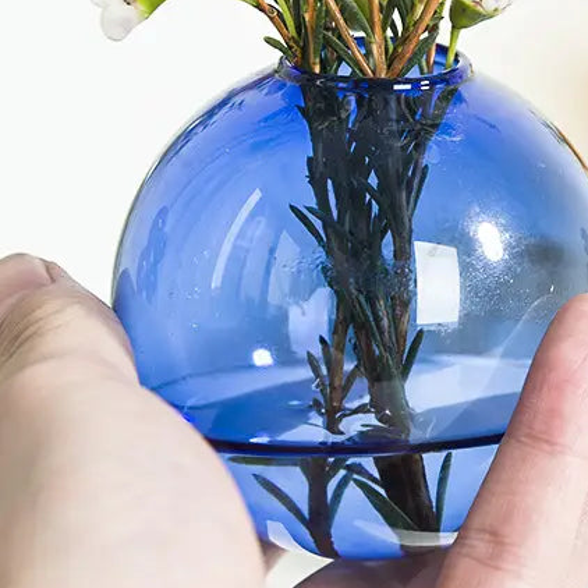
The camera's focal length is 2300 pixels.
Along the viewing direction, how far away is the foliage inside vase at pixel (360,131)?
15.2 in, roughly.

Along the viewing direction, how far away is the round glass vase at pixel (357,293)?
14.9 in, roughly.

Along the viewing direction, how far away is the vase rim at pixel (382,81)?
15.3 in, roughly.

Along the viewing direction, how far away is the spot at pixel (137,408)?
14.7 in, roughly.

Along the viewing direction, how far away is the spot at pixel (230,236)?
15.1 in, roughly.

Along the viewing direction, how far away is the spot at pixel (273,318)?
14.9 in, roughly.

